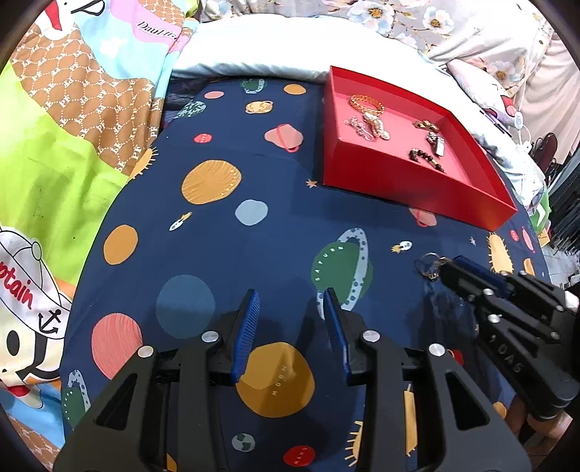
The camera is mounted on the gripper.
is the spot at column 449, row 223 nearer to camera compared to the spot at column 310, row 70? Yes.
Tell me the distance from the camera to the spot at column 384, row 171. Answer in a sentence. From the viewpoint of this photo, the spot at column 384, row 171 is 16.3 centimetres away.
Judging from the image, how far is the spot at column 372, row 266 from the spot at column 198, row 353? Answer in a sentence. The distance of the spot at column 372, row 266 from the spot at column 198, row 353 is about 13.1 centimetres.
